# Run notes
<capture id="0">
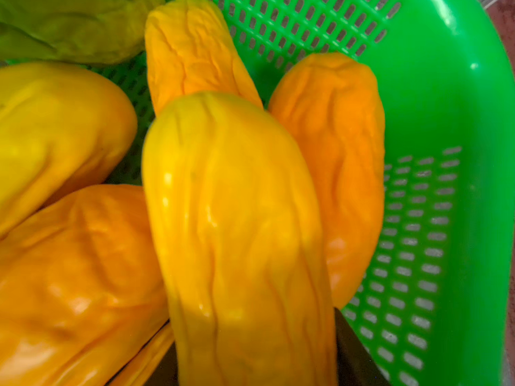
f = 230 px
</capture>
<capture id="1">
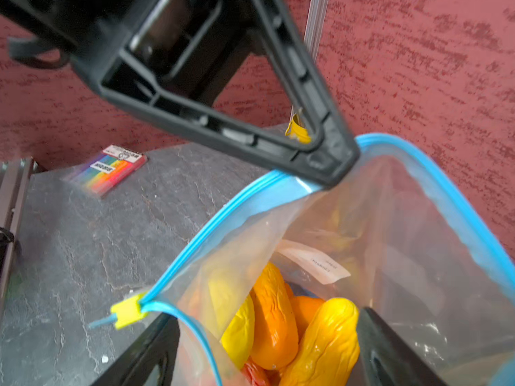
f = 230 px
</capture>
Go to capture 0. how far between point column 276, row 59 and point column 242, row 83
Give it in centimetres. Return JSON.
{"result_cm": 6.9}

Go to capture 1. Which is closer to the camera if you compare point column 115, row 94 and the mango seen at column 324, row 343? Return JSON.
{"result": "point column 115, row 94"}

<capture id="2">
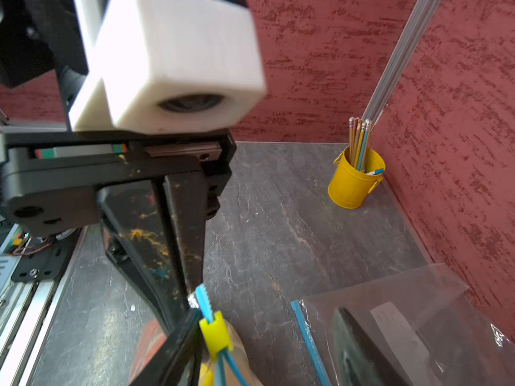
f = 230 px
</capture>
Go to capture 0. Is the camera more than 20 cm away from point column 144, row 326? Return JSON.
{"result": false}

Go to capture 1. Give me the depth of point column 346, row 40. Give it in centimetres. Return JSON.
{"result_cm": 57.1}

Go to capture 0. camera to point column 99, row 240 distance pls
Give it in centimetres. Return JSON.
{"result_cm": 8.9}

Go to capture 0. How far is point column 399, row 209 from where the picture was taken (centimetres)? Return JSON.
{"result_cm": 13.0}

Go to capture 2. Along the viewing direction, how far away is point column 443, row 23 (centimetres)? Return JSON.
{"result_cm": 47.6}

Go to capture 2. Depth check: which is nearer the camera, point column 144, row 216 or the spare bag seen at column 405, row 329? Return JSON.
{"result": "point column 144, row 216"}

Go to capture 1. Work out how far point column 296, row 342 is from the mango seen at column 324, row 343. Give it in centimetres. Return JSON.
{"result_cm": 2.4}

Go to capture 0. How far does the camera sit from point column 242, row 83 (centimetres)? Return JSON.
{"result_cm": 11.3}

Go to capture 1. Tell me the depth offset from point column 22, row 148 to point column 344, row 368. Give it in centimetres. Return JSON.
{"result_cm": -33.2}

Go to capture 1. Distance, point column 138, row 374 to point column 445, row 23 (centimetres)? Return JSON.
{"result_cm": 57.9}

